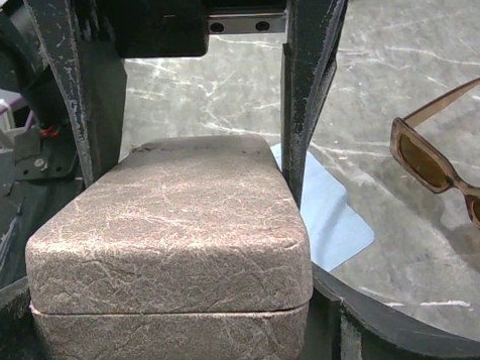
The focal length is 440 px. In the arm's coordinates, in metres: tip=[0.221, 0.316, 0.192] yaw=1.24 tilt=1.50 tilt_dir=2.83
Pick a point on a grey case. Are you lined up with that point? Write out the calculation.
Grey case: at (168, 258)
Spot straight below the gripper: (185, 265)
Offset right in the image: about 0.010 m (measured parallel to the ground, though from here the point appears left of the landing spot)
Offset up in the image: about -0.027 m
Image right, in the arm's axes = (cos(yaw), sin(yaw)) = (cos(1.24), sin(1.24)) = (0.325, 0.946)
Image up, in the arm's axes = (-sin(yaw), cos(yaw)) = (-0.946, 0.325)
Move = offset right * image right + offset up * image up = 0.010 * (0.325, 0.946) + (-0.027) * (-0.946, 0.325) = (0.029, 0.001) m
New position = tip + move = (0.221, 0.316) + (0.029, 0.001) = (0.250, 0.317) m
Length of the move = sqrt(0.029^2 + 0.001^2) = 0.029 m
Lined up (within 0.02 m)? 0.029 >= 0.02, so no
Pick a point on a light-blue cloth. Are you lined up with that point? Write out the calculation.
Light-blue cloth: at (341, 235)
Spot straight below the gripper: (185, 265)
Offset right in the image: about 0.073 m
Offset up in the image: about 0.114 m
Image right, in the arm's axes = (cos(yaw), sin(yaw)) = (cos(1.24), sin(1.24)) = (0.325, 0.946)
Image up, in the arm's axes = (-sin(yaw), cos(yaw)) = (-0.946, 0.325)
Move = offset right * image right + offset up * image up = 0.073 * (0.325, 0.946) + 0.114 * (-0.946, 0.325) = (-0.084, 0.106) m
New position = tip + move = (0.221, 0.316) + (-0.084, 0.106) = (0.137, 0.422) m
Length of the move = sqrt((-0.084)^2 + 0.106^2) = 0.135 m
Lined up (within 0.02 m)? 0.135 >= 0.02, so no
